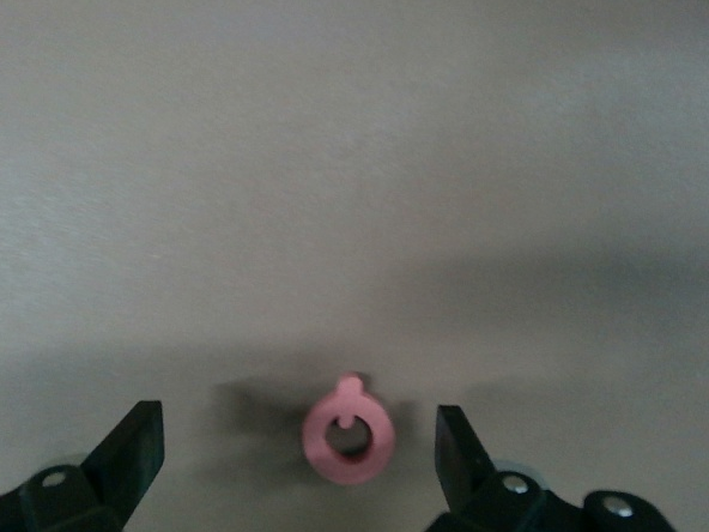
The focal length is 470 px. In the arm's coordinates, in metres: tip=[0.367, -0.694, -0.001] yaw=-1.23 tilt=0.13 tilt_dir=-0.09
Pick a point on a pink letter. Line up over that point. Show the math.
Pink letter: pixel (350, 437)
Where the gripper would land: (300, 426)
Gap right in the image ≈ 0.018 m
Gap up in the image ≈ -0.006 m
Image right, in the arm's axes = (cos(yaw), sin(yaw)) = (cos(-1.23), sin(-1.23)) = (0.334, -0.942)
Image up, in the arm's axes = (-sin(yaw), cos(yaw)) = (0.942, 0.334)
Move = gap right × image right + gap up × image up = 0.018 × (0.334, -0.942) + (-0.006) × (0.942, 0.334) = (0.000, -0.019) m
Target = tip + move = (0.367, -0.694) + (0.000, -0.019) = (0.367, -0.713) m
Distance to move = √(0.000² + (-0.019)²) = 0.019 m
Lined up to begin with (within 0.02 m)? 0.019 < 0.02, so yes
